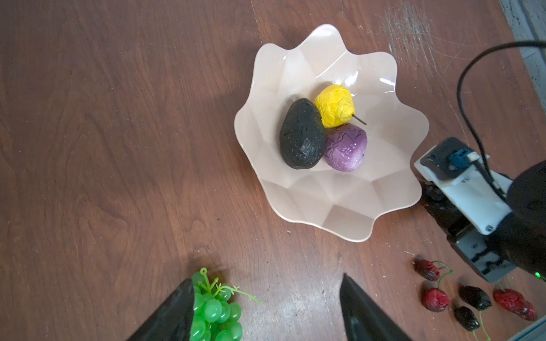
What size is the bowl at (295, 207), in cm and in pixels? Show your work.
Real size ≈ 23.0 cm
Opposite edges: (292, 49), (377, 218)
Size in the image = √((377 − 292)² + (218 − 49)²) = 189 px
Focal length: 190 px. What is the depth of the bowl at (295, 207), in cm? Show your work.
Depth = focal length × real size ÷ size in the image = 190 × 23.0 ÷ 189 = 23.1 cm
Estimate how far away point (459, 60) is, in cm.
38.7
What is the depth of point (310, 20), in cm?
33.1
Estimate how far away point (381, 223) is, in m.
0.30
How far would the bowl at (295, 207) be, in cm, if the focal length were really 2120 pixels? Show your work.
Depth = focal length × real size ÷ size in the image = 2120 × 23.0 ÷ 189 = 258.0 cm
